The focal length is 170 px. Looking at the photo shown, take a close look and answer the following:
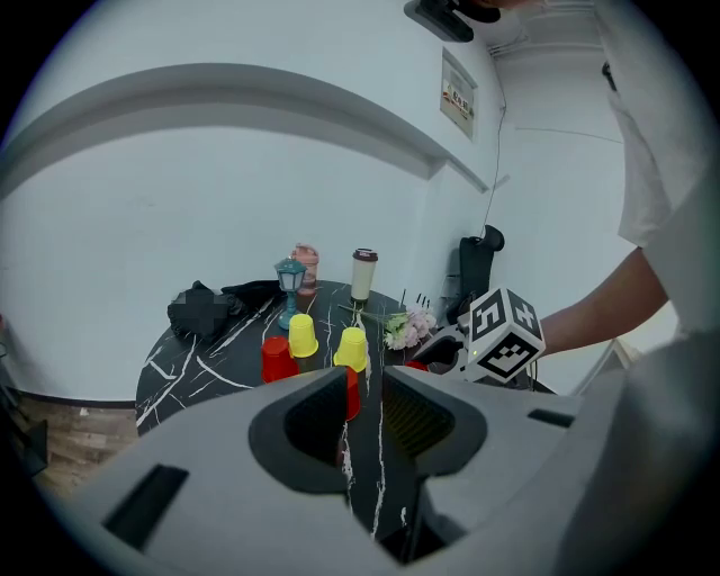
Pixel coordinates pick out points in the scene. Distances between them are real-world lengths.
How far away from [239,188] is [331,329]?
0.593 metres

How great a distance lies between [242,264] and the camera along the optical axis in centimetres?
59.4

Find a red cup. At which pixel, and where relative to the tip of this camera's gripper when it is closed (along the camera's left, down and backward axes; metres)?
[352,393], offset (0.023, 0.111, -0.120)

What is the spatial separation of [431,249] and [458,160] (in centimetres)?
59.7

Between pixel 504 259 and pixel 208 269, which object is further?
pixel 504 259

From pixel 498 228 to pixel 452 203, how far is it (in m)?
0.576

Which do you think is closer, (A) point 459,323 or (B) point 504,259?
(A) point 459,323

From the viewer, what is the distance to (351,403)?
236mm

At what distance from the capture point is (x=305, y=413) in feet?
0.220

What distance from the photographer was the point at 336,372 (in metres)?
0.100

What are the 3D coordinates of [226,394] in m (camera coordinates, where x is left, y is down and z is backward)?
(0.244, 0.197, -0.224)

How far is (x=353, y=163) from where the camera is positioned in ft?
2.218

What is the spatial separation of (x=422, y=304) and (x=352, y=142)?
1052 mm

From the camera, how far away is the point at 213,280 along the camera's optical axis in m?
0.546

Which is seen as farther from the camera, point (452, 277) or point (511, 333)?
point (452, 277)

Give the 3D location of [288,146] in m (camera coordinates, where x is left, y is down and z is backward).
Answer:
(0.283, -0.527, -0.511)

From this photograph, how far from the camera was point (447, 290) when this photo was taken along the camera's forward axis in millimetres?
1405

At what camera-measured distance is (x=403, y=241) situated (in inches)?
40.59
